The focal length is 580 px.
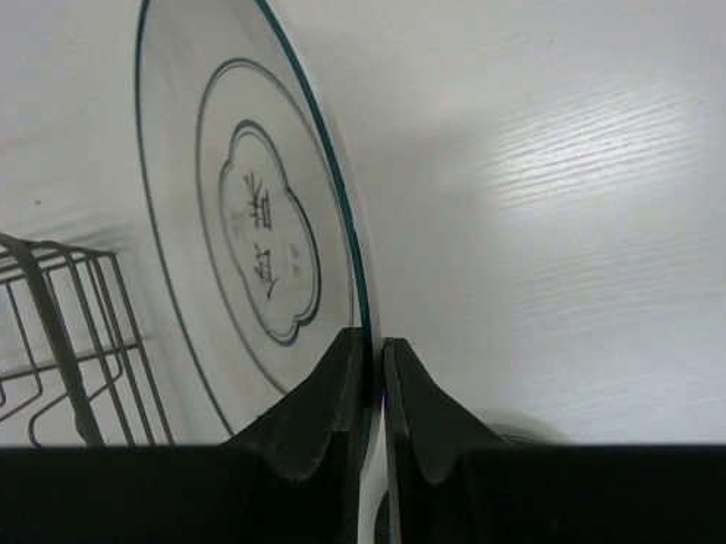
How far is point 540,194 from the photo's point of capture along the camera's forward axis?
32.8 cm

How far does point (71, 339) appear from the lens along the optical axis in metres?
0.39

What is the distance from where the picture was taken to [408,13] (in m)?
0.32

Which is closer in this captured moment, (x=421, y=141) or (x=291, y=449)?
(x=291, y=449)

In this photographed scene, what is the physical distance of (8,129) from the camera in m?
0.38

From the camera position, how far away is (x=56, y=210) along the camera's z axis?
38.0 cm

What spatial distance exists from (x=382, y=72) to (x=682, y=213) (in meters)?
0.19

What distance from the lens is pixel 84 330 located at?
39.0cm

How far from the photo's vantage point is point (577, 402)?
34.5 centimetres

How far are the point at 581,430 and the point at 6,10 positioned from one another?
0.44 metres

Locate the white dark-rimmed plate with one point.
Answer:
[247, 211]

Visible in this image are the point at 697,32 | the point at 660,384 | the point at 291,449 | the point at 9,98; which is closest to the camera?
the point at 291,449

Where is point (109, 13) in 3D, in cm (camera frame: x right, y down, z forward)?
(-15.6, -15.9, 35.3)

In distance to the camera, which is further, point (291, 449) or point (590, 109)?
point (590, 109)

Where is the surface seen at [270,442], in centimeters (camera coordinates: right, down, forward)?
(-1.2, 2.3, 7.9)

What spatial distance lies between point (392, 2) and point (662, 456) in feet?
1.10

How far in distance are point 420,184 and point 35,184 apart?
9.89 inches

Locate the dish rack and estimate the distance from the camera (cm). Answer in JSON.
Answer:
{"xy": [3, 329], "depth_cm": 40.3}

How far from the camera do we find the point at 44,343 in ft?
1.30
